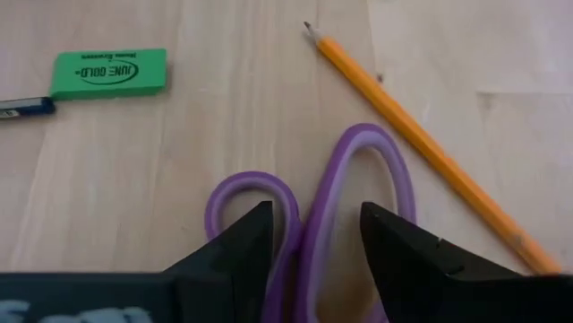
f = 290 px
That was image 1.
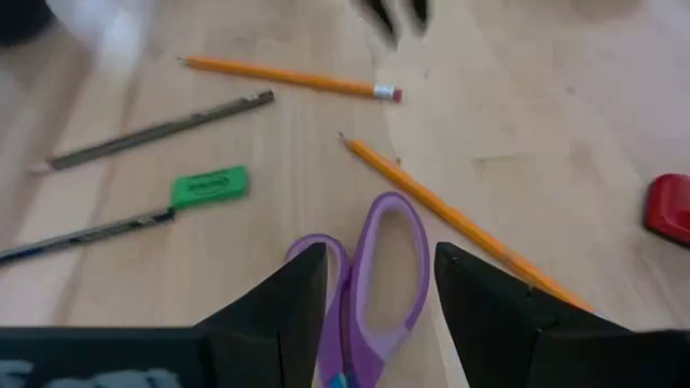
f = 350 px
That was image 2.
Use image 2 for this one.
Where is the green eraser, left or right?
left
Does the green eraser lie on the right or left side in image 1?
left
